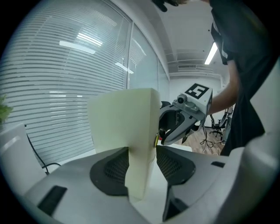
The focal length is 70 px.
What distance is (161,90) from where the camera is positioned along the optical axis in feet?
6.043

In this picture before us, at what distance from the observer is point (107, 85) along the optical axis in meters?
0.466

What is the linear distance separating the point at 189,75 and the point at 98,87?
408.3 cm

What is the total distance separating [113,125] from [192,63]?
13.092 feet

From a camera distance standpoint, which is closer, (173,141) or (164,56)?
(173,141)

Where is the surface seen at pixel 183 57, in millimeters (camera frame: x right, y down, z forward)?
(1885, -2485, 2116)

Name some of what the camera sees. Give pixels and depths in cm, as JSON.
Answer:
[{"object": "panel", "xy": [125, 127], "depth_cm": 9.2}]

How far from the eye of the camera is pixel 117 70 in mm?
526

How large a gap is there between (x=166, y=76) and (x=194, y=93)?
304.7cm

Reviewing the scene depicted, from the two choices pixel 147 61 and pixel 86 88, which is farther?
pixel 147 61

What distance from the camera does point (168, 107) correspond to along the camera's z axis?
202 millimetres

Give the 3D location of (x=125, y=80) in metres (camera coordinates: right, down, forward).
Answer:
(-0.153, -0.326, 0.625)

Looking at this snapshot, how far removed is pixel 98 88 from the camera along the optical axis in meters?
0.406

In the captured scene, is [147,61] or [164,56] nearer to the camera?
[147,61]

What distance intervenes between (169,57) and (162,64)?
134.3cm

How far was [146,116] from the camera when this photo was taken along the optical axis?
81mm

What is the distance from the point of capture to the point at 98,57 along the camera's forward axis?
35.4cm

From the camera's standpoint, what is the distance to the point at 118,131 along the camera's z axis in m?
0.095
